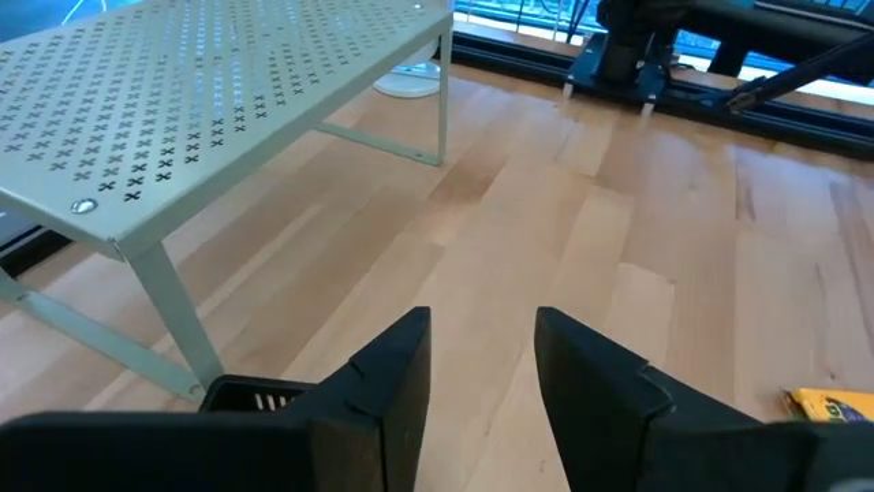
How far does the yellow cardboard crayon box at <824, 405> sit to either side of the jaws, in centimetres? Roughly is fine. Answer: right: 24 centimetres
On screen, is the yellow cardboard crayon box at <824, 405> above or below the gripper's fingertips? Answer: below
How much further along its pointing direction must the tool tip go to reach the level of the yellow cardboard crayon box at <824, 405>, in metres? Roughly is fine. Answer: 0.14 metres
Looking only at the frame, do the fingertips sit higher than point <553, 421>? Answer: yes
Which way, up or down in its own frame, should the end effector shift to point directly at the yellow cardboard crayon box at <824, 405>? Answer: down
